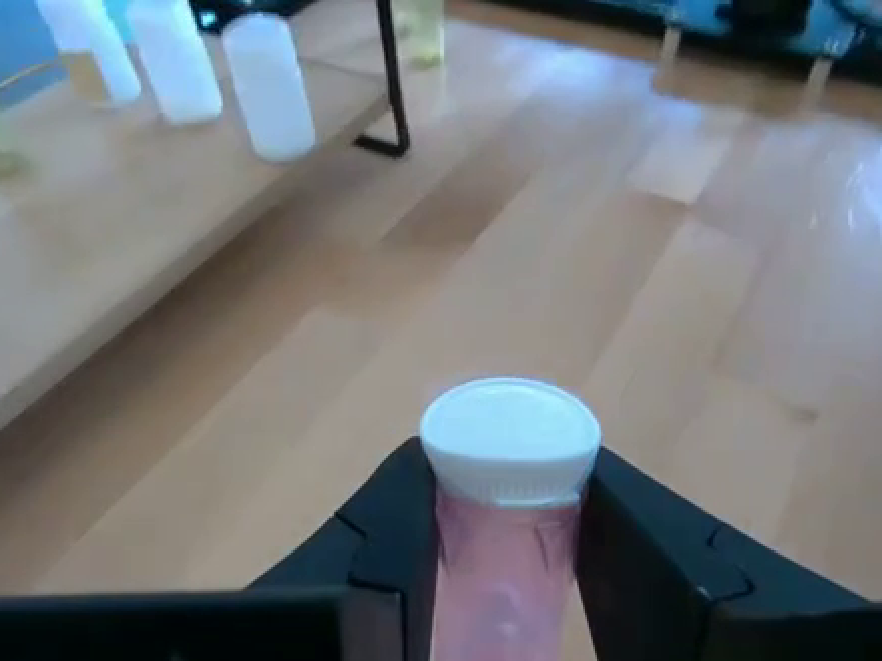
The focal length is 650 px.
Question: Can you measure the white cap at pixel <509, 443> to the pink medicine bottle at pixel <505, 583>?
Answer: 0.8 in

